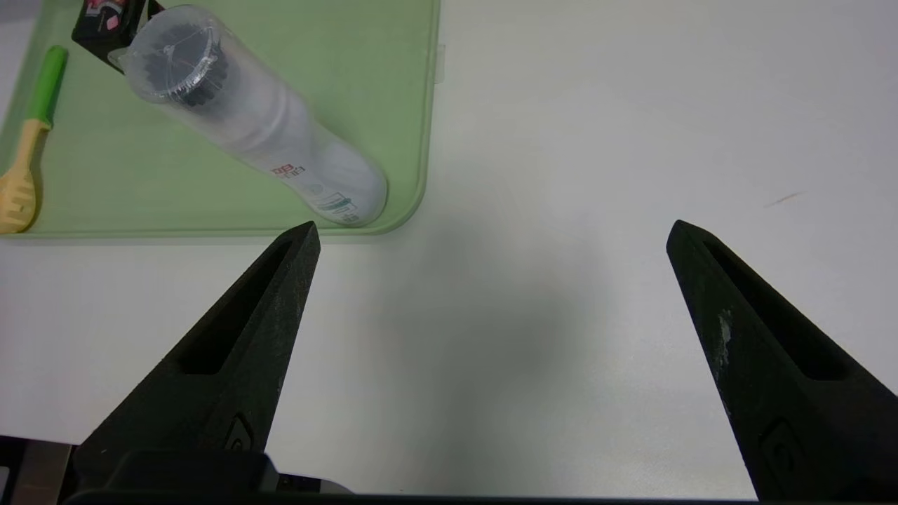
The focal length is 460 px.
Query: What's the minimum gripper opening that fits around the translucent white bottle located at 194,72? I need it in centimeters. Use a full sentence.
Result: The true width of the translucent white bottle located at 194,72 is 3.6 centimeters.
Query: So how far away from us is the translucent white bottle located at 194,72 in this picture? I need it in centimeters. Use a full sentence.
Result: From where the picture was taken, the translucent white bottle located at 194,72 is about 14.9 centimeters away.
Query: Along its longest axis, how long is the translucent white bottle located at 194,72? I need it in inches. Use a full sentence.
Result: The overall length of the translucent white bottle located at 194,72 works out to 5.6 inches.
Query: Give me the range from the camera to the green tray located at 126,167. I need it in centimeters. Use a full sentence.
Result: The green tray located at 126,167 lies at roughly 34.9 centimeters from the camera.
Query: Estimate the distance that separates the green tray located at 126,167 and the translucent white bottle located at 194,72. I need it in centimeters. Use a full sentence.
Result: The vector from the green tray located at 126,167 to the translucent white bottle located at 194,72 has a length of 26.1 centimeters.
